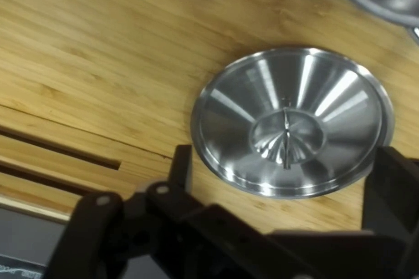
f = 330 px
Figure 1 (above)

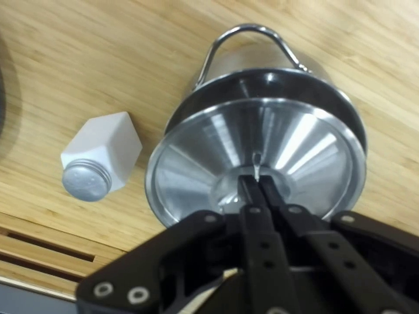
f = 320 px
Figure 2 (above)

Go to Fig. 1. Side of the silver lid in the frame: right.
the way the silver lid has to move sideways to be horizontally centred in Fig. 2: right.
